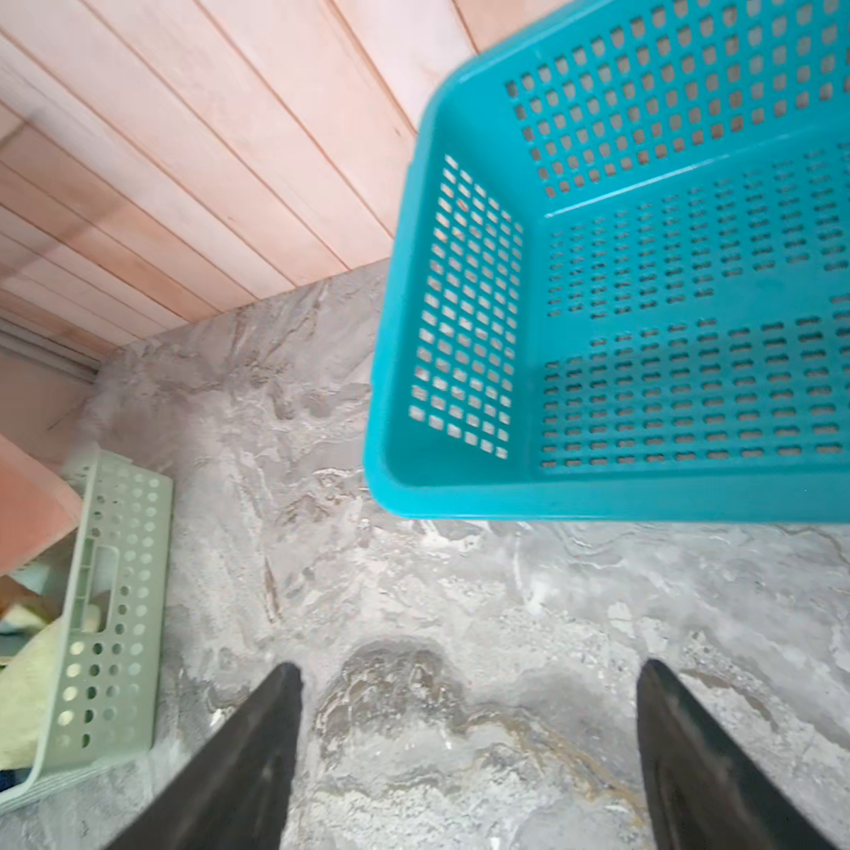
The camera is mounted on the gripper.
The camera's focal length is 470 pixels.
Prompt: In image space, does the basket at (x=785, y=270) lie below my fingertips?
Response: No.

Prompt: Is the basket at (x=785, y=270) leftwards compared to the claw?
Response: No

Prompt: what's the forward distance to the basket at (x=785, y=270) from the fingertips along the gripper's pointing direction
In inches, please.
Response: 7.8 inches or so.

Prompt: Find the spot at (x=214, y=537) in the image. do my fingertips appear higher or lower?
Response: The fingertips are lower in the image.

